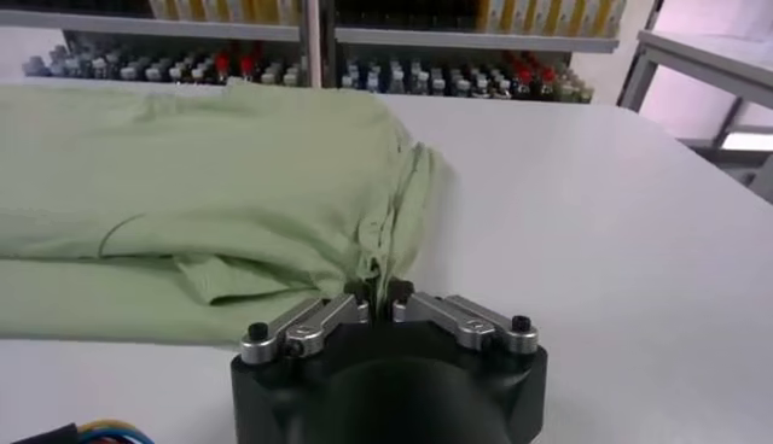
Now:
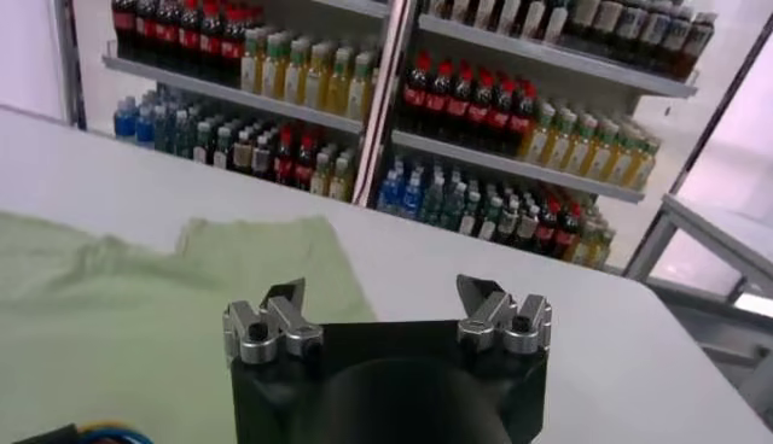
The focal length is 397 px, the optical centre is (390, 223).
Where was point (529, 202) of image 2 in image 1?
[498, 78]
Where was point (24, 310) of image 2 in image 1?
out of view
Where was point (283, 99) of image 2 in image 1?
[205, 19]
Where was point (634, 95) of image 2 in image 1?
out of view
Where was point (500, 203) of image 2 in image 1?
[467, 85]
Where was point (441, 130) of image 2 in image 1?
[387, 16]
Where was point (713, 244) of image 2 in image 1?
[696, 68]
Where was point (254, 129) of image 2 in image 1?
[186, 64]
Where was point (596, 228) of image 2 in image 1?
[572, 91]
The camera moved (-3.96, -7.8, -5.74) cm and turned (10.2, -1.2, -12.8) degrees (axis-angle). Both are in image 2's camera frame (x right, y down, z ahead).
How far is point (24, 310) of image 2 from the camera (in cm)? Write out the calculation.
Same point in image 1: out of view, so can't triangulate
Estimated depth ≈ 29.2 cm
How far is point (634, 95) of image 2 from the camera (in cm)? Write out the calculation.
Same point in image 1: out of view, so can't triangulate
Estimated depth ≈ 152.8 cm
